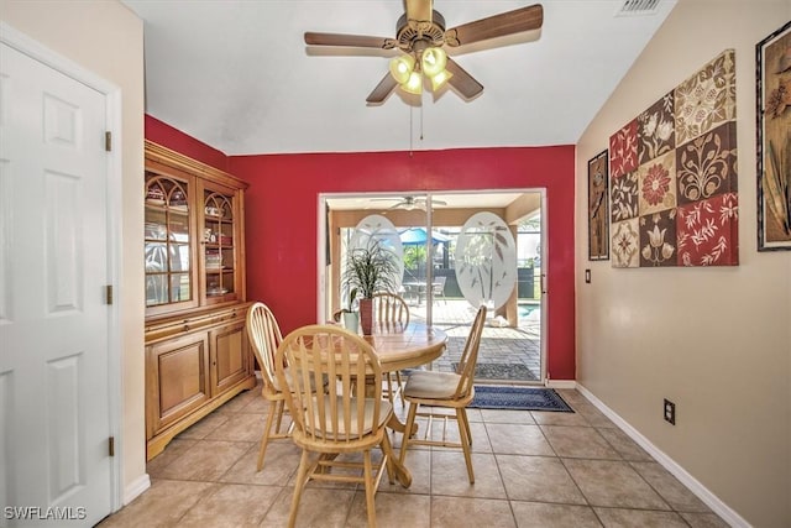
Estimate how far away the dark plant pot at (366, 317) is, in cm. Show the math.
Edges: (366, 298), (366, 335)
Actual size ≈ 25.8 cm
Apparent size = 335 - 298 = 37 px
Focal length ≈ 350 px
Depth = focal length * actual size / apparent size = 350 * 25.8 / 37 = 244.1 cm
